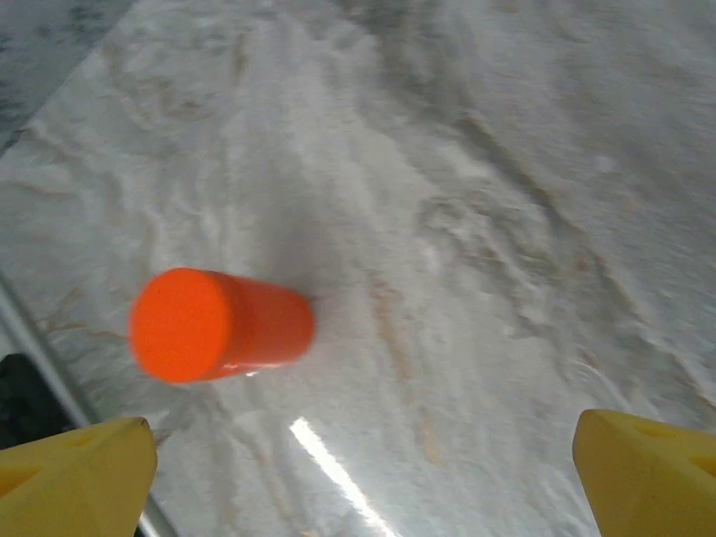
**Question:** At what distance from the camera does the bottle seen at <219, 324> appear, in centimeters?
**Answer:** 18.5 centimetres

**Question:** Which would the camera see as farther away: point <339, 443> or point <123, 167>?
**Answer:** Point <123, 167>

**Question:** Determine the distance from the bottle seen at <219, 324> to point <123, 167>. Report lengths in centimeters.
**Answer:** 22.8 centimetres

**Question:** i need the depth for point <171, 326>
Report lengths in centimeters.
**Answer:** 19.0 centimetres

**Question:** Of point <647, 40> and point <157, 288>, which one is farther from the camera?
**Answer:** Point <647, 40>

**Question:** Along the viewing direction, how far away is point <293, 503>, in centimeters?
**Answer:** 27.8 centimetres

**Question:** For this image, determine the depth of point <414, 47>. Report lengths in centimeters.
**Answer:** 29.6 centimetres

